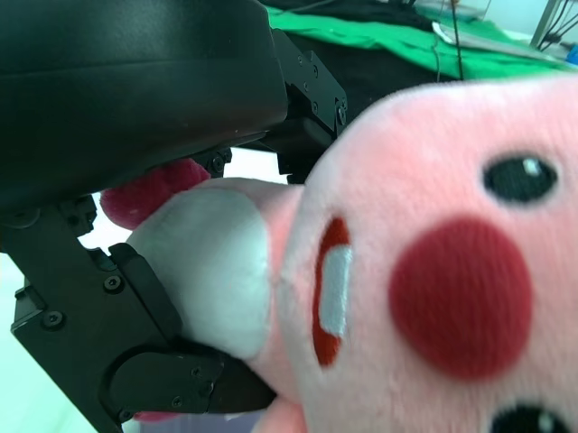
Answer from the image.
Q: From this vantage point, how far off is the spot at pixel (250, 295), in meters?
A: 0.085 m
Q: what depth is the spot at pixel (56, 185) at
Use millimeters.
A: 58 mm
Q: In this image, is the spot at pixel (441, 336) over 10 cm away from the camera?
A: No
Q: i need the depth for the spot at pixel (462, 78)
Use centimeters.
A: 67.6 cm
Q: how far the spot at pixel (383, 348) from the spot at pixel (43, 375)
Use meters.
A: 0.213 m
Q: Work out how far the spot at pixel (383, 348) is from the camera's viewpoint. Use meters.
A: 0.064 m
